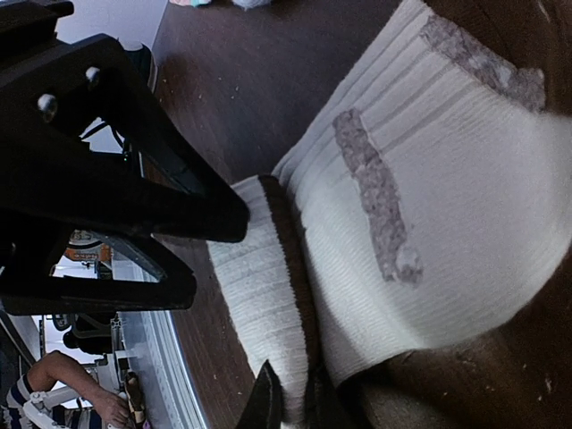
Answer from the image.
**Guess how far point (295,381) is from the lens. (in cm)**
about 7.3 cm

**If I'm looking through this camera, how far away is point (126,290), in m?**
about 0.096 m

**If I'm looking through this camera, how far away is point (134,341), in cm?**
about 44.5 cm

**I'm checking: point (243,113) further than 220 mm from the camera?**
no

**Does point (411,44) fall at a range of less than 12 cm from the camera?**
yes

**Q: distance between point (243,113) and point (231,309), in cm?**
about 9.0 cm

